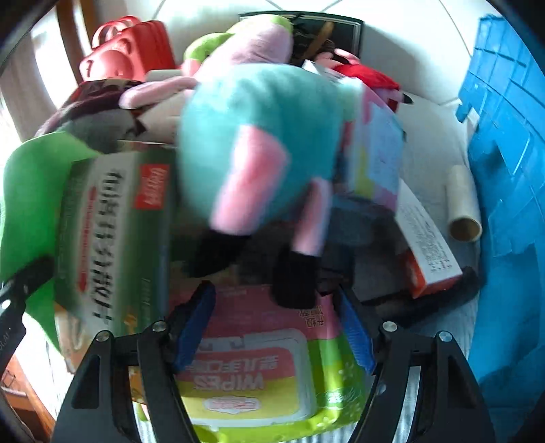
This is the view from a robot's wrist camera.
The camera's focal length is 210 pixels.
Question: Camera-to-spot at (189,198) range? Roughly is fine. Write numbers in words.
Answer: ten centimetres

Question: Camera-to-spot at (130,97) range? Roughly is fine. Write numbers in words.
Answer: nine centimetres

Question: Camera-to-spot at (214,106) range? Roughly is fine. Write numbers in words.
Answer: eight centimetres

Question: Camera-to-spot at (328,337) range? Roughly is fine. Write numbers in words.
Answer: nine centimetres

